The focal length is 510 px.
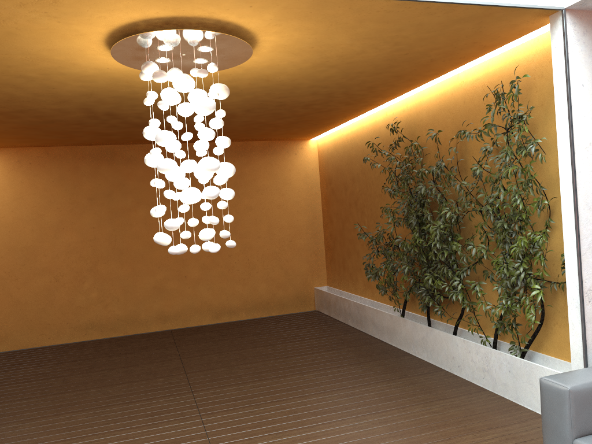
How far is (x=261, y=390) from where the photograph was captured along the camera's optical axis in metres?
5.04

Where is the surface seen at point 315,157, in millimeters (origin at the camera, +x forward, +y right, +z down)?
(9047, 342, -1138)

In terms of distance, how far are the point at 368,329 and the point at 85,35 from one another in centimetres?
508

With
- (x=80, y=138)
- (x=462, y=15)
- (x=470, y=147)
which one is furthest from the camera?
(x=80, y=138)

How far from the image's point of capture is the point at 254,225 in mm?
8713

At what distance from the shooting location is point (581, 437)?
9.26 ft

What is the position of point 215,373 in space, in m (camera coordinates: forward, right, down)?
(5.70, -0.90, 1.69)

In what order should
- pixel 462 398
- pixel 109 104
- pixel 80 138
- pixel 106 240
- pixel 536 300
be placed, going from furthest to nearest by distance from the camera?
pixel 106 240
pixel 80 138
pixel 109 104
pixel 462 398
pixel 536 300

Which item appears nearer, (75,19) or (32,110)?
(75,19)

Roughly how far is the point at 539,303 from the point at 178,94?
3.39 m

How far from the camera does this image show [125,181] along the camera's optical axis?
8097 mm

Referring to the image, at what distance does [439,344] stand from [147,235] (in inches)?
193

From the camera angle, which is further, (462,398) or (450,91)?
(450,91)

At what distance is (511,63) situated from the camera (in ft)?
14.4

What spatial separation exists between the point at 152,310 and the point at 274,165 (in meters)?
3.13

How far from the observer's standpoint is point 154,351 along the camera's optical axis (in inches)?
272

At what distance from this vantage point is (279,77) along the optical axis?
15.7 ft

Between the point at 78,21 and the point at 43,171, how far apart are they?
522 centimetres

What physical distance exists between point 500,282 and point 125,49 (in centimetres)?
352

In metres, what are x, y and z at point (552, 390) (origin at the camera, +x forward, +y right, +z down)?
(2.92, 1.46, 0.96)

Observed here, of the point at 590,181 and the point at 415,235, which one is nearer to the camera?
the point at 590,181

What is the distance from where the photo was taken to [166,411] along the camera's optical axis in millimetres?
4667

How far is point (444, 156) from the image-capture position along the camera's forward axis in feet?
17.8
